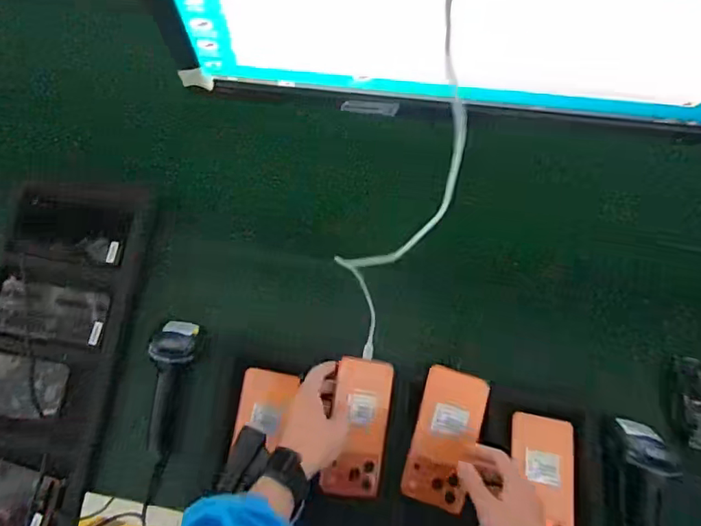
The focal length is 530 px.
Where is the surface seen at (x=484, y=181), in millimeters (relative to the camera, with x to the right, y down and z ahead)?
(189, -123, 805)

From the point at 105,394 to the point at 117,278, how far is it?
0.523 feet

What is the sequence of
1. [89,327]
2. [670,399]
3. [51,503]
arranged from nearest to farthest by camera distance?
[51,503] → [89,327] → [670,399]

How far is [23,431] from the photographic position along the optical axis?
0.684m

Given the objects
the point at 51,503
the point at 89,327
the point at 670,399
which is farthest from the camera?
the point at 670,399

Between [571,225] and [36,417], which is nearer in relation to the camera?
[36,417]

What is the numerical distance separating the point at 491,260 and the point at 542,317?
10.6cm

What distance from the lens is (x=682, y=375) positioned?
2.636 feet

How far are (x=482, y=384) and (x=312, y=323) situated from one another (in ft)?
0.762

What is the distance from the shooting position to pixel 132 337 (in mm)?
728

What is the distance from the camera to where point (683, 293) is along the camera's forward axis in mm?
823

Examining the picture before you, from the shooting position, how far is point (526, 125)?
0.766 m

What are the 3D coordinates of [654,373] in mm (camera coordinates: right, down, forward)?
(392, 137, 811)

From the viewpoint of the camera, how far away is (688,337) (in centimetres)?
81.2

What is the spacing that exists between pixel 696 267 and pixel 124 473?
818 mm

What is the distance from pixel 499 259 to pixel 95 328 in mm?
599

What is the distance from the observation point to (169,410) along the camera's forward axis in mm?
710

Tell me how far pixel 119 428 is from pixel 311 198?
1.346ft

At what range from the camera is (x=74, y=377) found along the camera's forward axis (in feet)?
2.336

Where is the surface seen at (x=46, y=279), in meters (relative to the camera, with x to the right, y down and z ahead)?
(-0.448, 0.027, 0.725)

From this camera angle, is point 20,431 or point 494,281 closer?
point 20,431

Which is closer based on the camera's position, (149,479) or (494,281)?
(149,479)

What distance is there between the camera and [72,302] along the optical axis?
0.731 meters
